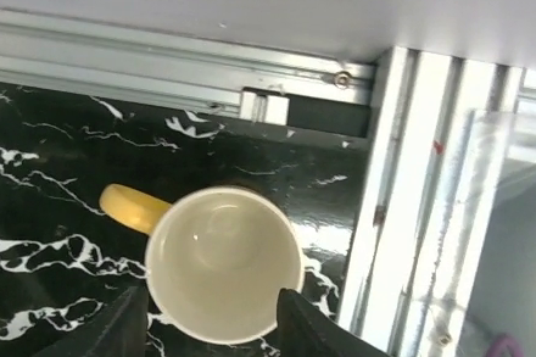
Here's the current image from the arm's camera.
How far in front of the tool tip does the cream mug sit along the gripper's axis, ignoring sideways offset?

The cream mug: 12.8 centimeters.

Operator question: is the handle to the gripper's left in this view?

Yes

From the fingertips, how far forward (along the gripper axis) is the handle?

Estimated 9.2 centimeters.

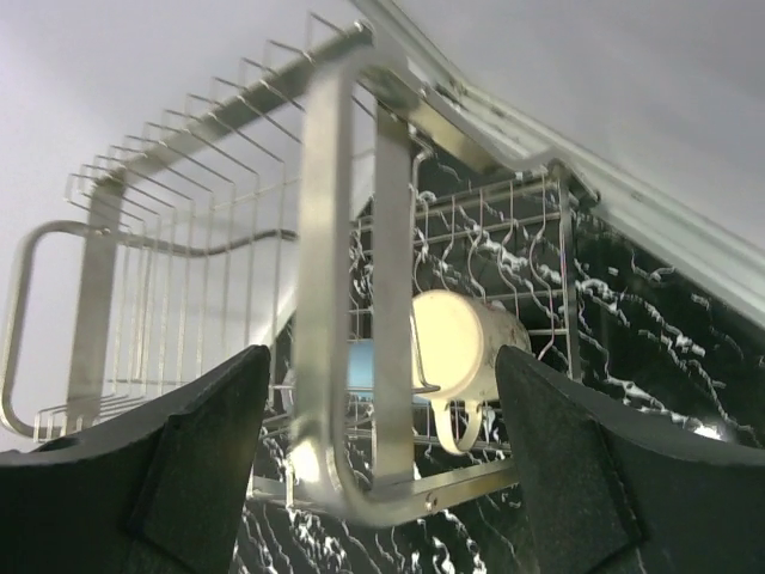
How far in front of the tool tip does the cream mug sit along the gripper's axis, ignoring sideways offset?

The cream mug: 15.9 centimeters.

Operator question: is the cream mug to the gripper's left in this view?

No

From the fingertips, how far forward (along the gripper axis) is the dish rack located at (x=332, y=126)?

Estimated 7.7 centimeters.

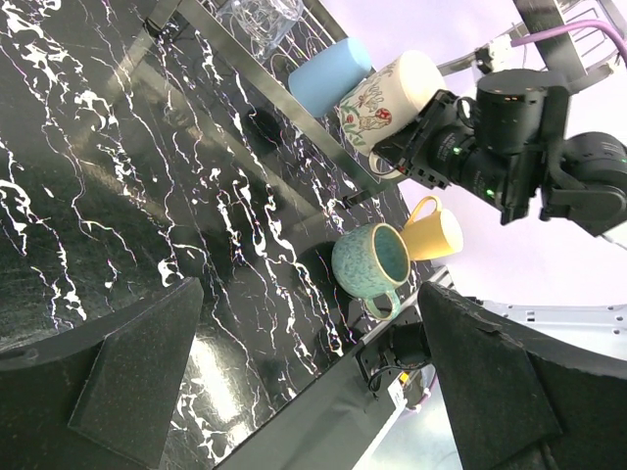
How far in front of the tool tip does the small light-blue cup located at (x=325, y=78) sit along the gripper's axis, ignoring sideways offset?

The small light-blue cup located at (x=325, y=78): 42.0 centimeters.

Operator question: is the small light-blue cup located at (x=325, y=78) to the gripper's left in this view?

No

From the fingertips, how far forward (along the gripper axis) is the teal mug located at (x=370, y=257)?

Estimated 23.4 centimeters.

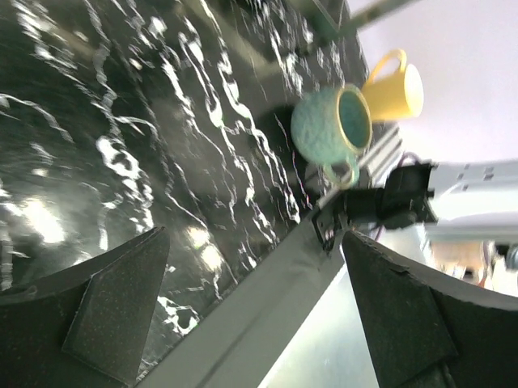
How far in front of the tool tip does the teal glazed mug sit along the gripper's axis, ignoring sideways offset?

The teal glazed mug: 24.8 centimeters.

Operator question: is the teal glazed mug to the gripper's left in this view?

No

